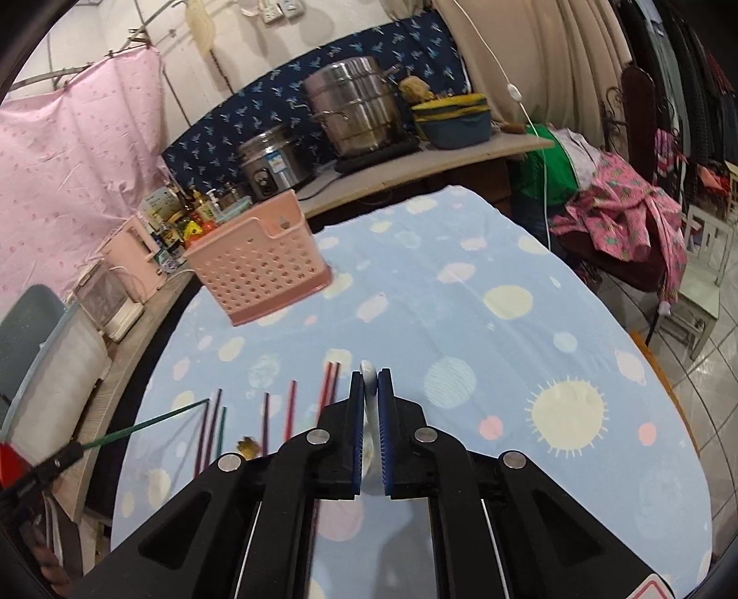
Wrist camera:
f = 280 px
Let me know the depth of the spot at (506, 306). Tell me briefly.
About 27.2cm.
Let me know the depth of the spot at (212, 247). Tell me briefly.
About 34.7cm.
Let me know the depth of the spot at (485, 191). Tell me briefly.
About 76.7cm.
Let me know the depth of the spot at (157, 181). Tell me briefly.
About 100.7cm.
